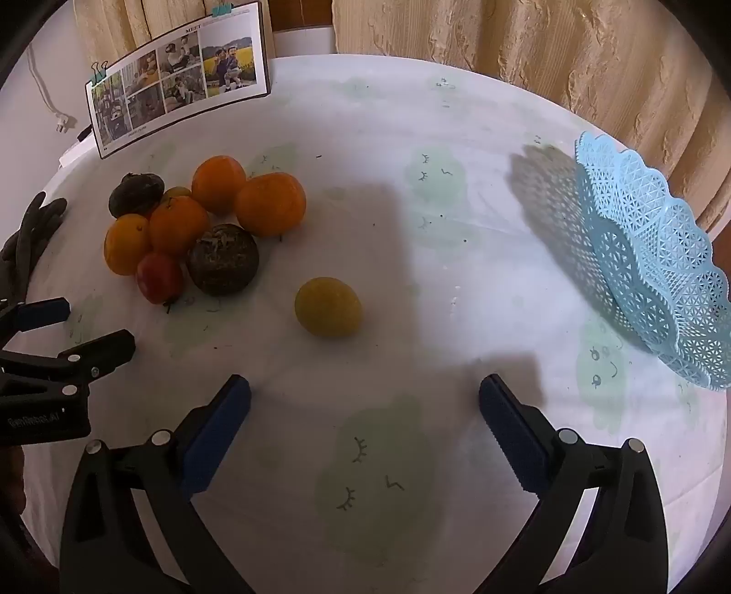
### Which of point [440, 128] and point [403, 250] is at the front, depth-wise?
Point [403, 250] is nearer.

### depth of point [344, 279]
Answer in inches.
Close to 5.4 inches.

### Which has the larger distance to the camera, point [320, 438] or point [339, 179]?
Looks like point [339, 179].

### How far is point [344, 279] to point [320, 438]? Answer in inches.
About 2.9 inches, straight-line.

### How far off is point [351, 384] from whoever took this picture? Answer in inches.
4.4 inches or so.

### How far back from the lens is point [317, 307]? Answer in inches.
4.4 inches.

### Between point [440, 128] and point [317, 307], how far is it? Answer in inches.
It's about 8.0 inches.

